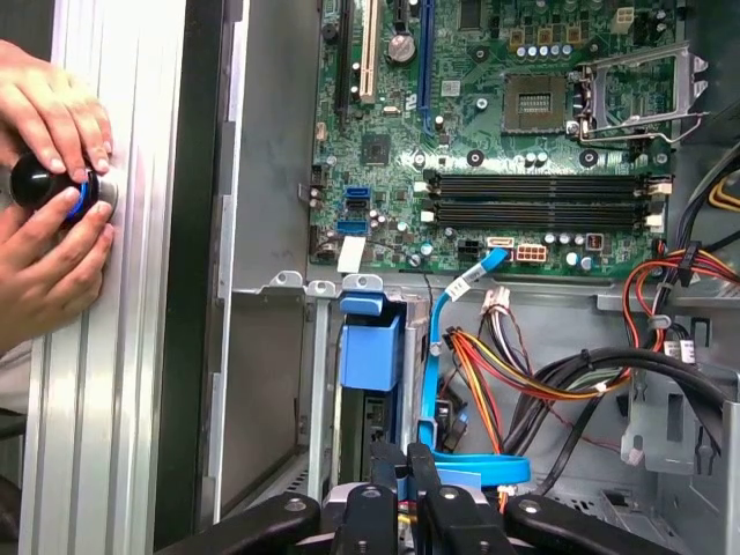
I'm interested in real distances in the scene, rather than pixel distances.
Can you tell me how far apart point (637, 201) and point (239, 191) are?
249 mm

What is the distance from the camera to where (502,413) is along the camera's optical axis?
0.33 metres

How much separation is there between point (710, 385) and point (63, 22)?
56.0cm

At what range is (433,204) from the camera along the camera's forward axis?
304mm

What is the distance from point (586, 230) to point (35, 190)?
0.42m

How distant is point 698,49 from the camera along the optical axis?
278 millimetres

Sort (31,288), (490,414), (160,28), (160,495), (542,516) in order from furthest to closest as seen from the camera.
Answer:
1. (160,28)
2. (31,288)
3. (490,414)
4. (160,495)
5. (542,516)

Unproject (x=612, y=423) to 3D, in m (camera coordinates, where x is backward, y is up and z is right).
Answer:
(-0.309, -0.095, 0.165)

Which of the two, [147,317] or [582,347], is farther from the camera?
[147,317]

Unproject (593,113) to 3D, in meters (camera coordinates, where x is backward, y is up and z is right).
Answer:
(-0.296, 0.111, 0.146)

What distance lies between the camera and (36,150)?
35.0 cm

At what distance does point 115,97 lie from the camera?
40.4 cm

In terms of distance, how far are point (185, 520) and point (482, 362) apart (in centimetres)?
16.7

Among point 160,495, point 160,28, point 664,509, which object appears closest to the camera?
point 160,495

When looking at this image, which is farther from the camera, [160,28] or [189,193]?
[160,28]

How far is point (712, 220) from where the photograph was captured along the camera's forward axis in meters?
0.29

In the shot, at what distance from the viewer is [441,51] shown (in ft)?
1.07

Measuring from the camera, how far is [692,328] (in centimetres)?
25.4

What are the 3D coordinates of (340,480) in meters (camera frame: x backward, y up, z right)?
(-0.196, -0.085, -0.013)

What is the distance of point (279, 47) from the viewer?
0.29 metres

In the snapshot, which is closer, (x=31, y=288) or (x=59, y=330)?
(x=31, y=288)

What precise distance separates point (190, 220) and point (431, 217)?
16.3 cm

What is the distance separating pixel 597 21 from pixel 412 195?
168 mm
